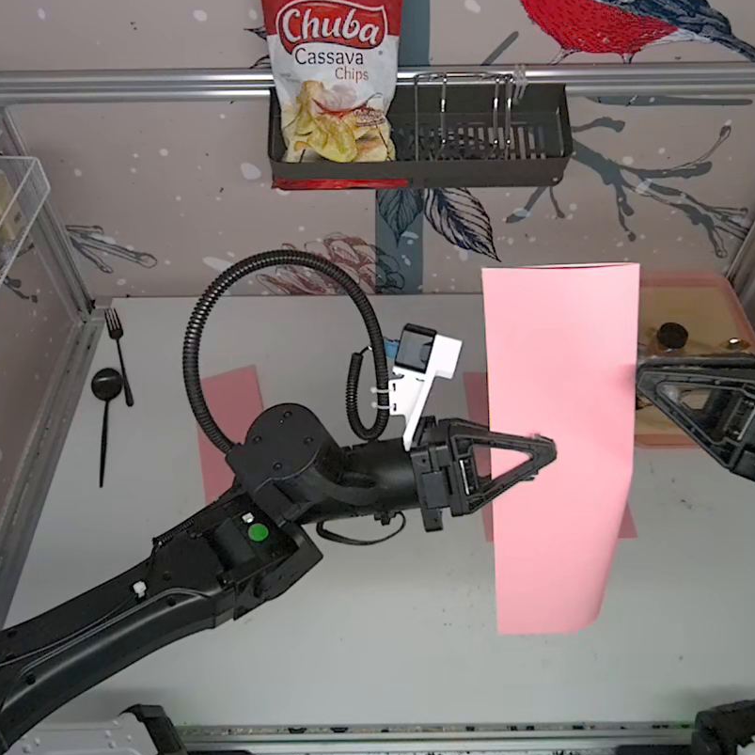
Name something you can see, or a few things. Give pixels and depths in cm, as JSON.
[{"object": "pink paper sheet", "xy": [226, 399], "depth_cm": 110.3}, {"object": "black fork", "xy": [117, 330], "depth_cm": 119.4}, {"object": "Chuba cassava chips bag", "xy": [334, 39], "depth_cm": 83.2}, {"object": "black ladle spoon", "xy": [107, 385], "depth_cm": 110.9}]
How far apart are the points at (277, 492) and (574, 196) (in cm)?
87.4
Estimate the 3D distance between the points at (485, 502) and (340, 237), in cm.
77.0
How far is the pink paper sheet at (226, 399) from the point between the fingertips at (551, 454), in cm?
69.2
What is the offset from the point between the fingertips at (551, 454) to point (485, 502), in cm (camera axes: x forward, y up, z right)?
-0.4, -3.6, -5.1
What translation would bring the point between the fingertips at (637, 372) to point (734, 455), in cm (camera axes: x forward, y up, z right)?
-3.2, -5.3, 5.1
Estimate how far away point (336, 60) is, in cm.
84.1
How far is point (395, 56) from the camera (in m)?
0.861
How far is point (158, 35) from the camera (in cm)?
92.3
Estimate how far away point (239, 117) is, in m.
1.027
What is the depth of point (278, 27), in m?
0.842
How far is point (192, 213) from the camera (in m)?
1.162
